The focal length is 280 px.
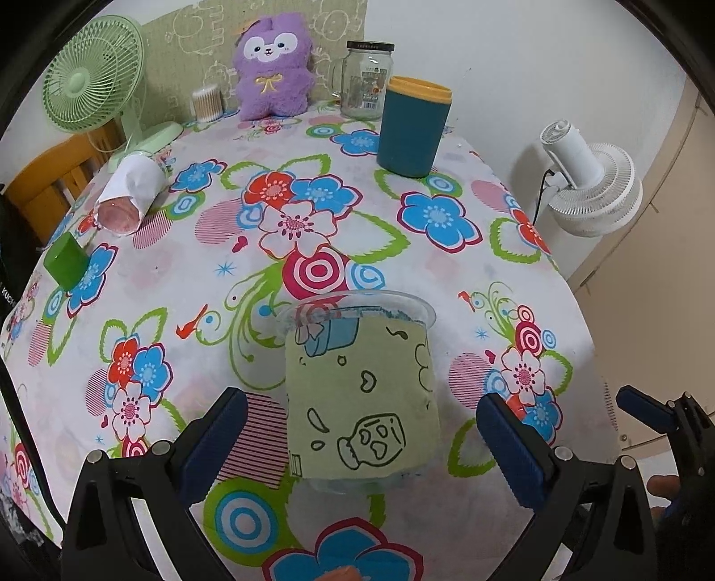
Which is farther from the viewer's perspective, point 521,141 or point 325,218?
point 521,141

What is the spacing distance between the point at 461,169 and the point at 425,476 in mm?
342

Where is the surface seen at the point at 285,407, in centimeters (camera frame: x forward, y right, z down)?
(14.8, -4.3, 5.5)

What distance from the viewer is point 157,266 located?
194 mm

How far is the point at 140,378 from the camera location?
144 mm

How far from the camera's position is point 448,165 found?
30.7 cm

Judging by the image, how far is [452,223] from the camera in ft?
0.793

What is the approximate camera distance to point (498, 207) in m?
0.268

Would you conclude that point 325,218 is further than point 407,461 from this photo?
Yes

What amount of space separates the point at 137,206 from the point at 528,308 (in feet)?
1.244

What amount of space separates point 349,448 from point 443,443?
0.084 metres

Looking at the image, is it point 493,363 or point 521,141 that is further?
point 521,141

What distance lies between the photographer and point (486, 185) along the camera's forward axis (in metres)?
0.292

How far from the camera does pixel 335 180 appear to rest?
264mm

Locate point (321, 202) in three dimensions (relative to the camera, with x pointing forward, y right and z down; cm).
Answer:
(24.2, -3.6, -10.3)

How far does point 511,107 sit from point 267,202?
0.643 m

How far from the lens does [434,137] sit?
236 millimetres

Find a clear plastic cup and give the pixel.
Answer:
(364, 385)

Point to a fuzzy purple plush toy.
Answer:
[271,67]
